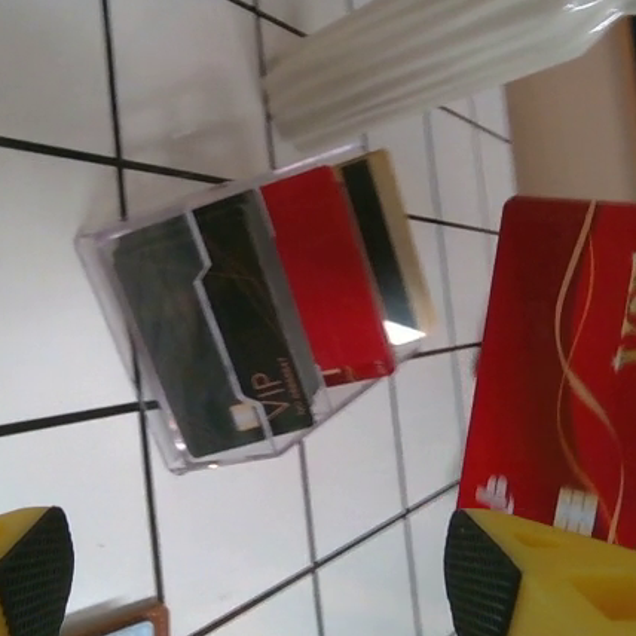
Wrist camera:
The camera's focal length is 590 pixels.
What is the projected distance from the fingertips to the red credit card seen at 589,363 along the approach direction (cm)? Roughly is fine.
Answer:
about 5 cm
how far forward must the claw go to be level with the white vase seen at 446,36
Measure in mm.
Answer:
about 209 mm
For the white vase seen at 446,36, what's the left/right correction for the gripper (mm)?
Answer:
right: 81 mm
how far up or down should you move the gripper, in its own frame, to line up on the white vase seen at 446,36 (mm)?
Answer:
up: 71 mm
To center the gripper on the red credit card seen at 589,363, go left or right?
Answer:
right
